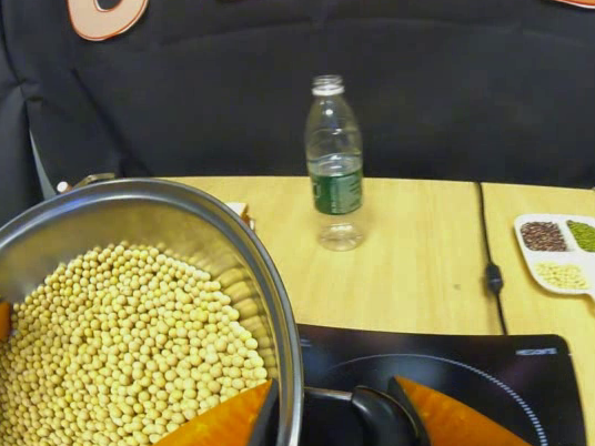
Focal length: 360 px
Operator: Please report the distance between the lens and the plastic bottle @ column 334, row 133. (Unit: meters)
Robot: 0.356 m, roughly.
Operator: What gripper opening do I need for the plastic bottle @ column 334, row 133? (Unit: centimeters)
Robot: 5.9 cm or so.
